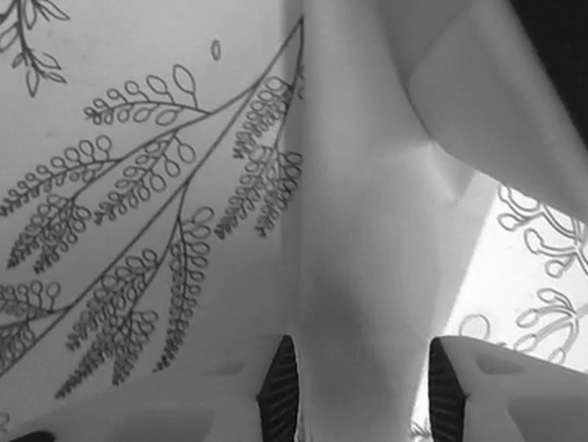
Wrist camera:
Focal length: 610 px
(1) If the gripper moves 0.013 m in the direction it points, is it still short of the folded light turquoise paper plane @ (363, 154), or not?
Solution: Yes.
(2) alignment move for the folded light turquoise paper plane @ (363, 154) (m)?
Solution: left 0.000, up 0.024
